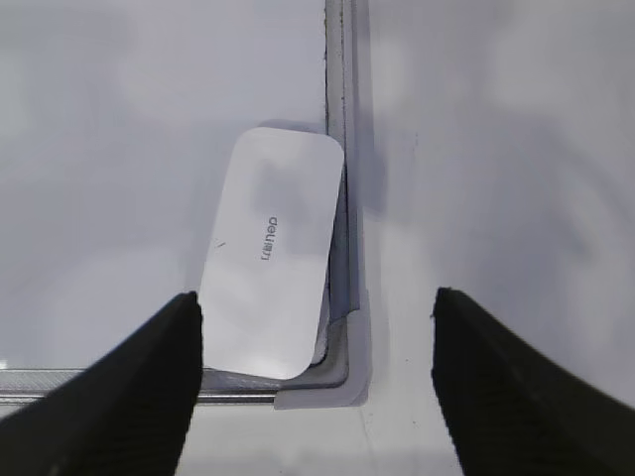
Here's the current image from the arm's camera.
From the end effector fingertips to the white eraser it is 0.12 m.
